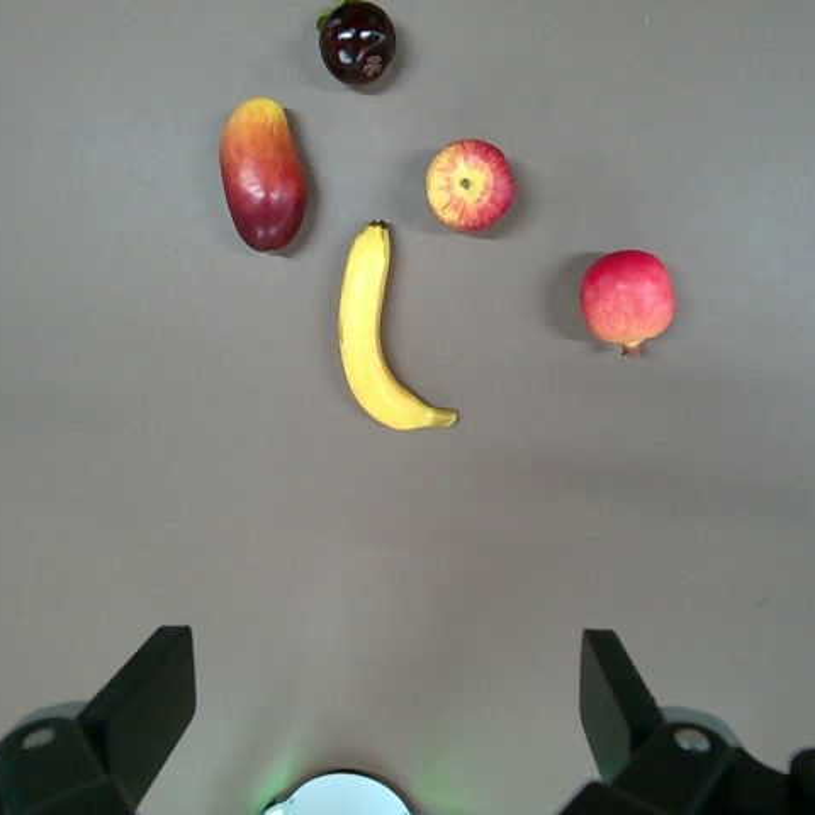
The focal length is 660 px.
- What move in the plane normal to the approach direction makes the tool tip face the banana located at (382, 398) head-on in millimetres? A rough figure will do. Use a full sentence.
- The gripper is lined up with the banana located at (382, 398) once it moves 31 millimeters to the left and 40 millimeters up.
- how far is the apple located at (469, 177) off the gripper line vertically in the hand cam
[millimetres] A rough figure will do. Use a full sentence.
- In the gripper's frame, the apple located at (469, 177) sits relative to its pointing line, up or down, at 216 millimeters up.
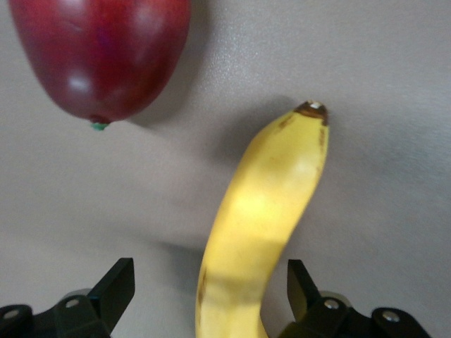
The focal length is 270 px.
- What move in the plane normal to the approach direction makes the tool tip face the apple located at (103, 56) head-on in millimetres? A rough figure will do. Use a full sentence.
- The gripper is lined up with the apple located at (103, 56) once it moves 34 millimeters to the left and 109 millimeters up.
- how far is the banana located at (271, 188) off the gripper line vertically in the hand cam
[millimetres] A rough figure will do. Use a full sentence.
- In the gripper's frame, the banana located at (271, 188) sits relative to its pointing line, up or down, at 59 millimeters up.
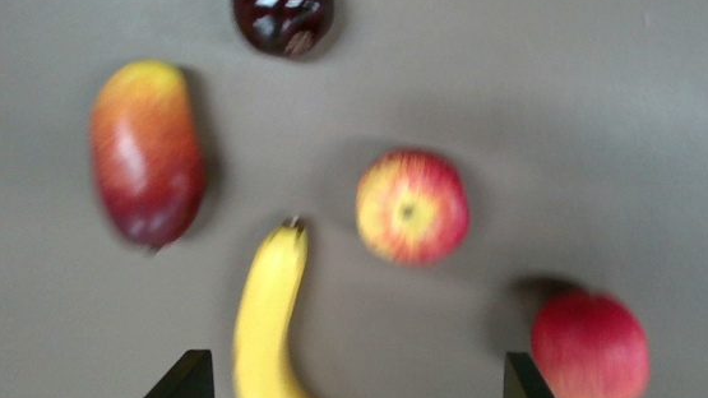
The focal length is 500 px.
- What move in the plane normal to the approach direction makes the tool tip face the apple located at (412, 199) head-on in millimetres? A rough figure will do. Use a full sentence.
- The gripper is lined up with the apple located at (412, 199) once it moves 24 millimeters to the right and 46 millimeters up.
